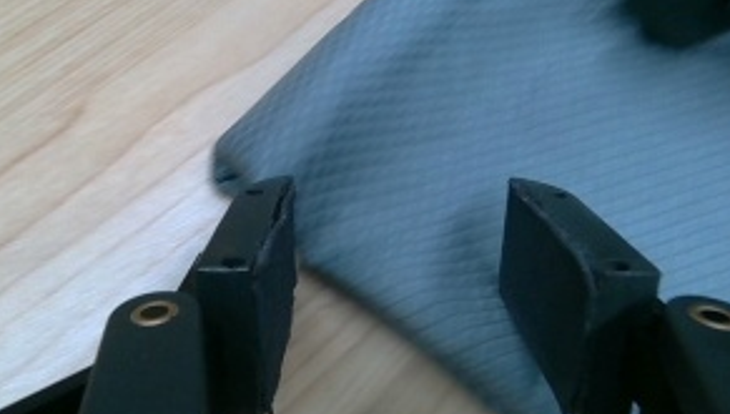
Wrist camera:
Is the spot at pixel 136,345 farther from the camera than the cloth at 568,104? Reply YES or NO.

NO

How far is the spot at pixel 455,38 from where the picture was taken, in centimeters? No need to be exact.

13 cm

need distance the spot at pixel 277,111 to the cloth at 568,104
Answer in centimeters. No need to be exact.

7 cm

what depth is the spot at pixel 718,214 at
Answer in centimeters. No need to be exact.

12 cm

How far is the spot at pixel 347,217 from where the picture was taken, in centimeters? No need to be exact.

10 cm

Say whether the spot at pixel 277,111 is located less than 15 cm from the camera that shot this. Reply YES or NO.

YES

